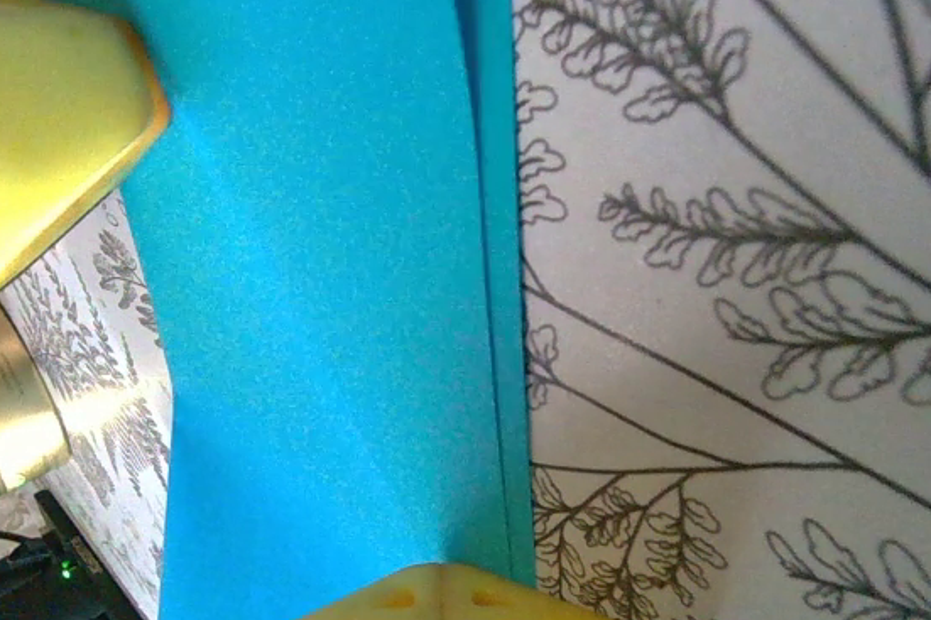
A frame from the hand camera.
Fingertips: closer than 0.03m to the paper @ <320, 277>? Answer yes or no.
No.
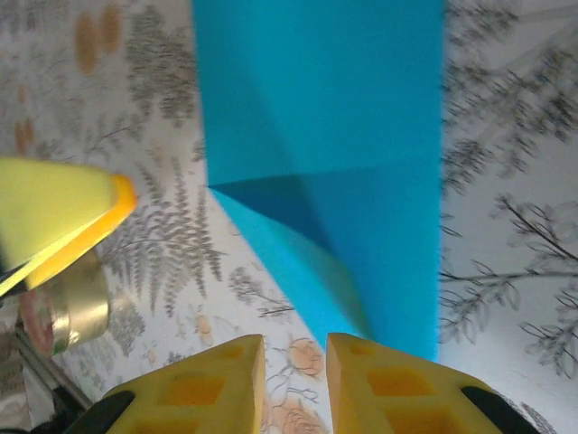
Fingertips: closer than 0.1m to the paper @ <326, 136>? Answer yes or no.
Yes.
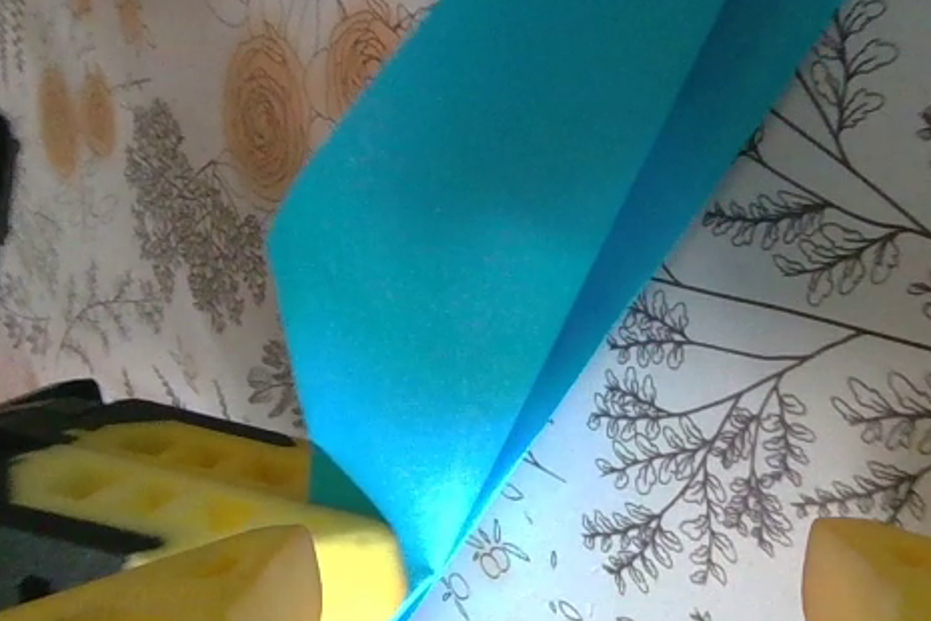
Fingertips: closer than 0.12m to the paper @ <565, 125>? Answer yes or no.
Yes.
